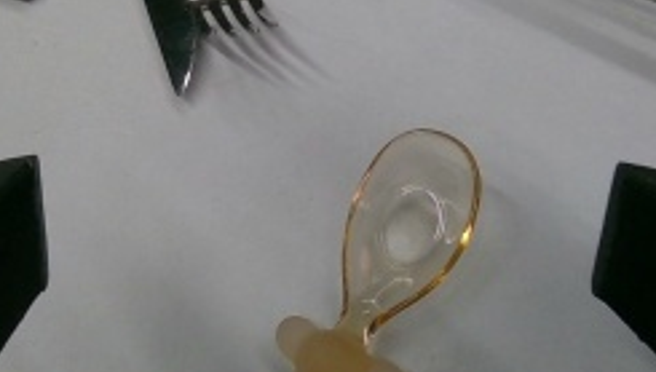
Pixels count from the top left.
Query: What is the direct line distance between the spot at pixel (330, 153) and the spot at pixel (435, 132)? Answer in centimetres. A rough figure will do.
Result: That's roughly 3 centimetres.
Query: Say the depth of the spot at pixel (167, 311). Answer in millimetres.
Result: The camera is 132 millimetres from the spot at pixel (167, 311).
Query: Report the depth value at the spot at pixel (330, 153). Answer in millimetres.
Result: 154 millimetres, roughly.
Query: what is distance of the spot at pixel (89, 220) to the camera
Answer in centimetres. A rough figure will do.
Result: Roughly 14 centimetres.
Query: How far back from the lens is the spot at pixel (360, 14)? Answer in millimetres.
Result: It's roughly 182 millimetres from the lens.
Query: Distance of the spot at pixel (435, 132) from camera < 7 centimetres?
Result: no
